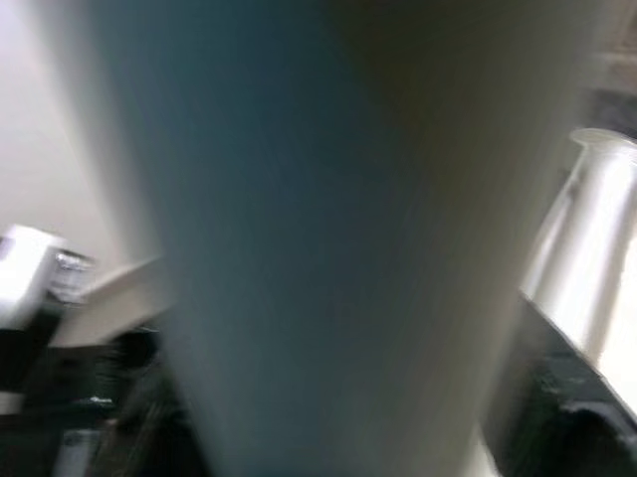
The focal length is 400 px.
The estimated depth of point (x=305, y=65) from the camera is 0.061 m.
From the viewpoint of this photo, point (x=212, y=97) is 0.067 m away.
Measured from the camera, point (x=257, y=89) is 0.064 m away.
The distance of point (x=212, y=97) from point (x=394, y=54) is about 0.031 m.
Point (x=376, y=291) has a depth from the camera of 0.073 m.
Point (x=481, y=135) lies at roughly 0.063 m from the camera.
